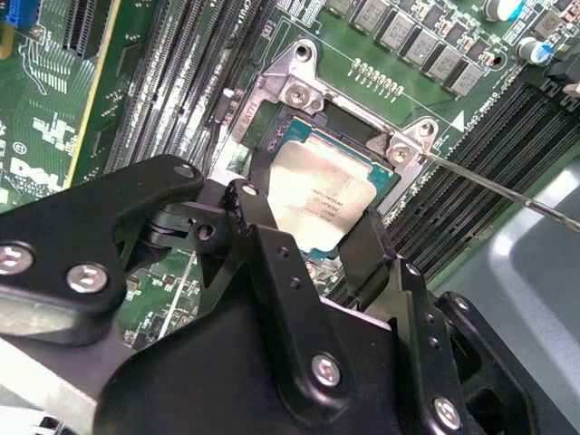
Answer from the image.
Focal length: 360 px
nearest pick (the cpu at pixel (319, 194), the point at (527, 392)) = The point at (527, 392).
